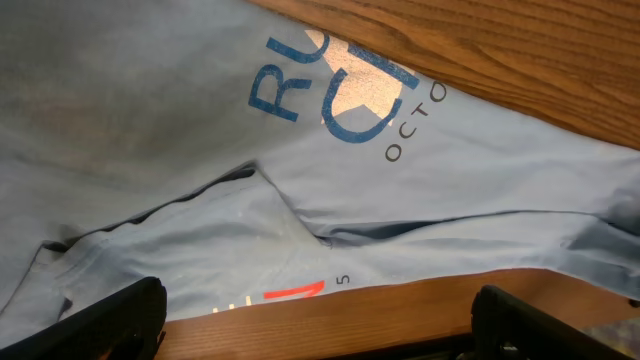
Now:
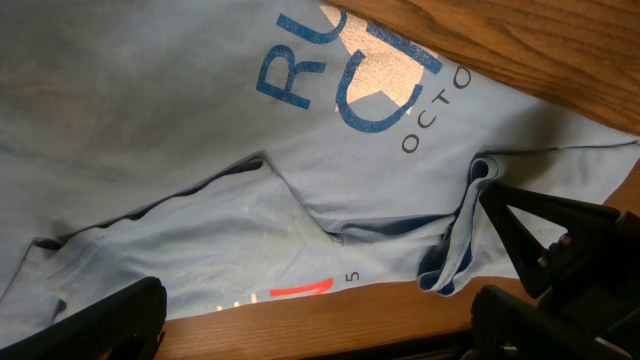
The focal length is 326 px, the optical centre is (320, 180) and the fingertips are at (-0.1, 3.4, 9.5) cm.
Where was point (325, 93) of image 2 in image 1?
[311, 107]
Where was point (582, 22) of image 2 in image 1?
[547, 41]
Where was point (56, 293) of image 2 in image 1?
[63, 292]
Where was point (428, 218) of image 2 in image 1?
[415, 224]
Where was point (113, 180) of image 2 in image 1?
[117, 186]
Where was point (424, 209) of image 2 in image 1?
[410, 215]
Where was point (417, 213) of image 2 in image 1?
[403, 219]
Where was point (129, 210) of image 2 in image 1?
[131, 215]
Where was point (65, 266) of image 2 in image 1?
[72, 267]
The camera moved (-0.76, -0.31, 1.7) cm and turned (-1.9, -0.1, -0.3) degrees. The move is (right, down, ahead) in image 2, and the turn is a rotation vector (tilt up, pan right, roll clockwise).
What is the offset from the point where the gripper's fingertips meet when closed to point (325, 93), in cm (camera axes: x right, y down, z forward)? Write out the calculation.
Same point in image 1: (311, 107)
Lens distortion: small
Corrected for the turn = (311, 107) rotated by (1.9, 0.1, 0.3) degrees = (312, 96)
Disparity in x = 312 - 325 = -13 px
Pixels from centre = 312 - 320 = -8 px
Depth = (focal length × move right - pixels from centre × move ahead) / disparity = (326 × (-0.76) - (-8) × 1.7) / (-13) = (-247.76 - (-13.6)) / (-13) = -234.16 / (-13) = 18.0 cm
Right of the camera = (x - centre x) × depth / focal length = (325 - 320) × 18.0 / 326 = 0.3 cm
Down from the camera = (y - centre y) × depth / focal length = (93 - 180) × 18.0 / 326 = -4.8 cm
Offset = (right, down, depth) - fingertips = (0.3, -4.8, 18.0) - (-0.1, 3.4, 9.5) = (0.4, -8.2, 8.5) cm
Between the fingers? no
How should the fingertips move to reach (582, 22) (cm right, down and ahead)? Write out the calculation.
Same point in image 1: (547, 41)
Lens distortion: small
Corrected for the turn = (547, 41) rotated by (1.9, 0.1, 0.3) degrees = (552, 29)
Disparity in x = 552 - 582 = -30 px
Pixels from centre = 552 - 320 = 232 px
Depth = (focal length × move right - pixels from centre × move ahead) / disparity = (326 × (-0.76) - 232 × 1.7) / (-30) = (-247.76 - 394.4) / (-30) = -642.16 / (-30) = 21.4 cm
Right of the camera ≈ 17.4 cm
Down from the camera ≈ -10.5 cm
Offset = (right, down, depth) - fingertips = (17.4, -10.5, 21.4) - (-0.1, 3.4, 9.5) = (17.5, -13.9, 11.9) cm
Between the fingers? no
